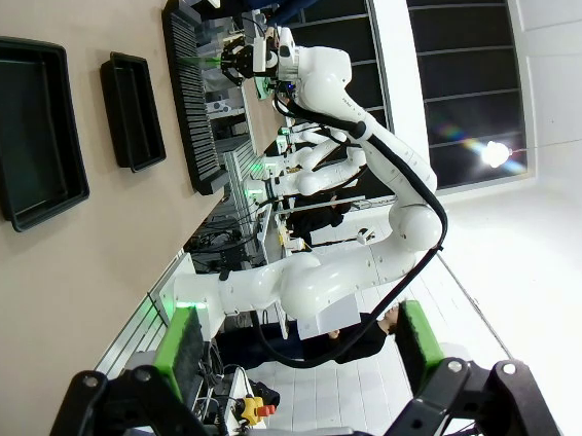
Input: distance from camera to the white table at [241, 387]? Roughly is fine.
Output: roughly 117 centimetres
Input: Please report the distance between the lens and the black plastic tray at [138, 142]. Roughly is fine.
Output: roughly 60 centimetres
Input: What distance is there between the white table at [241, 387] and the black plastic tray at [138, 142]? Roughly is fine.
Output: roughly 96 centimetres
